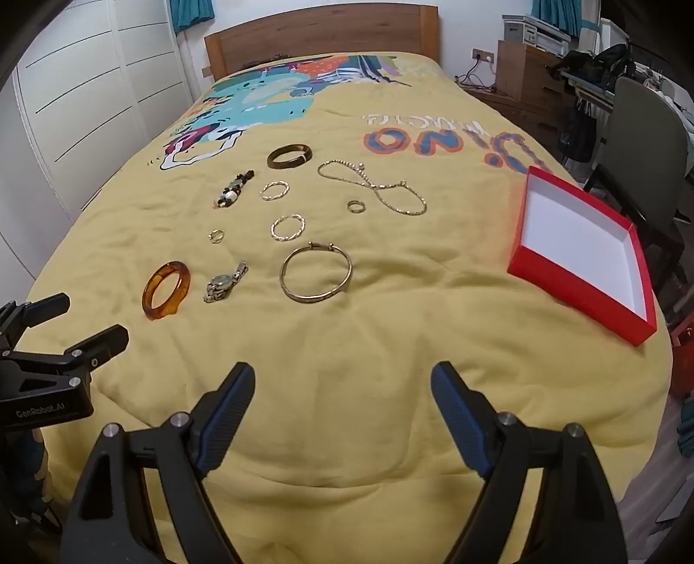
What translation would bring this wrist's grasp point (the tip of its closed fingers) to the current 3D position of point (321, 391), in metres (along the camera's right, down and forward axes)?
(-0.016, 0.033, 0.049)

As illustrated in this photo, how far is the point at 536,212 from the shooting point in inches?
11.05

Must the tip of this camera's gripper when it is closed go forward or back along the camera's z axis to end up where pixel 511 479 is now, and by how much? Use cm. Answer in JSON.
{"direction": "back", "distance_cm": 8.3}

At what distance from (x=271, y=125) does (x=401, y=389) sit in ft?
2.02

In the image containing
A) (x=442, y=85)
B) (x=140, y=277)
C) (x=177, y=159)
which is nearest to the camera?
(x=140, y=277)

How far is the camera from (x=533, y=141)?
46.2 cm

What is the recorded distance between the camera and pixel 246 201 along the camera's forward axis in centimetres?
33.4

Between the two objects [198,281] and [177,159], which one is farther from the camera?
[177,159]

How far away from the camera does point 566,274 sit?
0.18 meters

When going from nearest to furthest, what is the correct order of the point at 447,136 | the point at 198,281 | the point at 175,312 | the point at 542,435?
the point at 542,435 < the point at 175,312 < the point at 198,281 < the point at 447,136

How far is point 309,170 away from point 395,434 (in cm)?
35.1

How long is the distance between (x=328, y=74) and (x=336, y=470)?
4.754 feet

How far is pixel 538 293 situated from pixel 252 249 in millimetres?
298

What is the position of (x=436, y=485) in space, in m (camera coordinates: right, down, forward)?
(0.064, 0.132, 0.139)

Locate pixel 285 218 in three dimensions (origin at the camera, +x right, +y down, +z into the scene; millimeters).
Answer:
(-68, -86, 299)

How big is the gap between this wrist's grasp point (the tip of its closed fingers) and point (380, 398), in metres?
0.06

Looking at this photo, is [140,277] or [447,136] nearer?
[140,277]

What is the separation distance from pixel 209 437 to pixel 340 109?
725 millimetres

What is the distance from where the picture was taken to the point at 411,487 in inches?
5.56

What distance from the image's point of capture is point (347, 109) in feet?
1.86

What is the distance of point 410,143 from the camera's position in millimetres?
399

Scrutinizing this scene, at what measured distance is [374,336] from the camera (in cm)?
20.1

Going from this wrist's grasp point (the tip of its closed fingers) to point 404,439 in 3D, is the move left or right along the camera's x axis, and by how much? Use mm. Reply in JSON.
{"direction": "right", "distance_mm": 42}

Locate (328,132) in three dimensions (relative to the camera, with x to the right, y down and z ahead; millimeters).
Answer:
(-28, -306, 447)

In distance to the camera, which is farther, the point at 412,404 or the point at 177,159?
the point at 177,159

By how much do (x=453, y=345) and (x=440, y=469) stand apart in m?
0.09

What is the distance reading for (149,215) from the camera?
36.4cm
